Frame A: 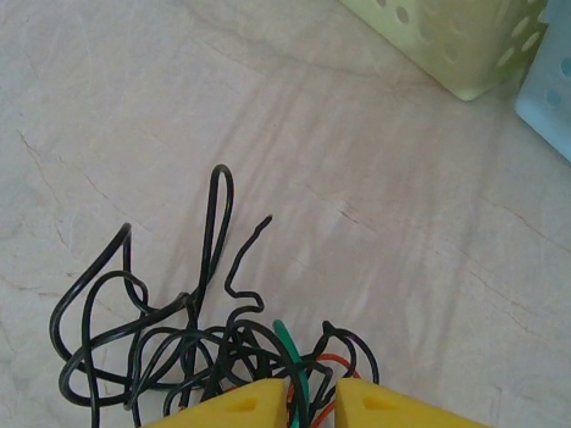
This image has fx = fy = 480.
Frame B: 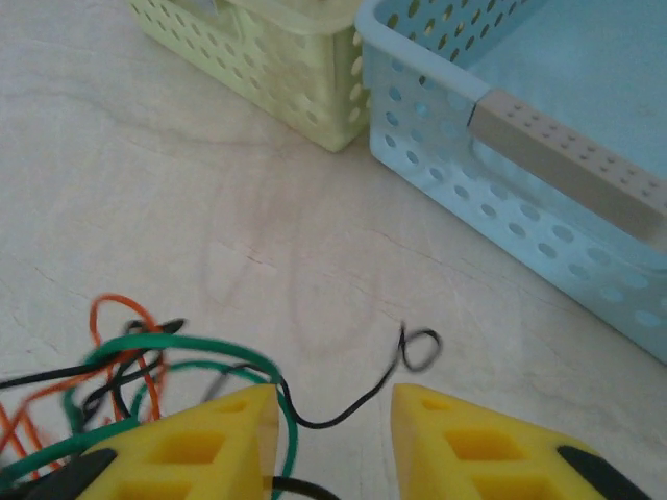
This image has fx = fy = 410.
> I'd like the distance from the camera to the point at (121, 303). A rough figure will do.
20 centimetres
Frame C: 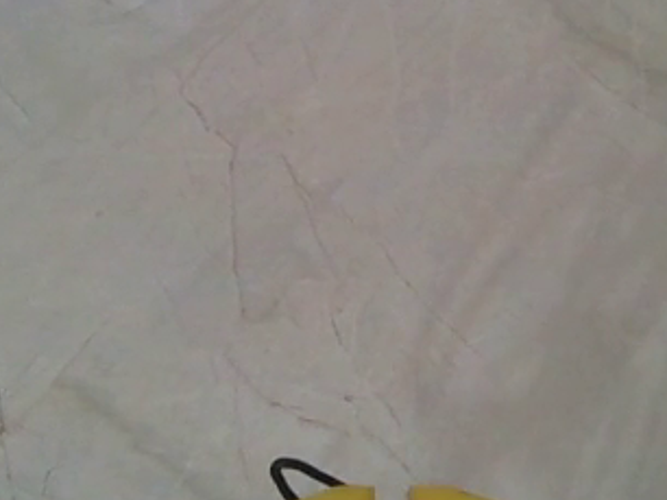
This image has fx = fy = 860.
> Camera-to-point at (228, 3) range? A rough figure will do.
30 centimetres
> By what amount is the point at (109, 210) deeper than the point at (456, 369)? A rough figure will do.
4 centimetres
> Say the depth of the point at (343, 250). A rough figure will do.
24 centimetres
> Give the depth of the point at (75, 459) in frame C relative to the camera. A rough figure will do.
22 centimetres
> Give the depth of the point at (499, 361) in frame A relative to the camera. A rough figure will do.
16 centimetres
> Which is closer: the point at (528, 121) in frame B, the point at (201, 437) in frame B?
the point at (201, 437) in frame B
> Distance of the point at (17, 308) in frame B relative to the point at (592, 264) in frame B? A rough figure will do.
26 centimetres
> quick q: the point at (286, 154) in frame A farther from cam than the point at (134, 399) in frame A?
yes
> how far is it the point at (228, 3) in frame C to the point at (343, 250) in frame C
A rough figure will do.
12 centimetres
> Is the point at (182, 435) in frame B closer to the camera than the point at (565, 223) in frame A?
yes
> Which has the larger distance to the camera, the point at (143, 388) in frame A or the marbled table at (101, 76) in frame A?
the marbled table at (101, 76) in frame A
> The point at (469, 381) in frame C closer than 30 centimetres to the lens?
yes
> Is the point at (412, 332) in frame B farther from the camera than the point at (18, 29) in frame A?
no
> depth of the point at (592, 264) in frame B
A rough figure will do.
16 centimetres
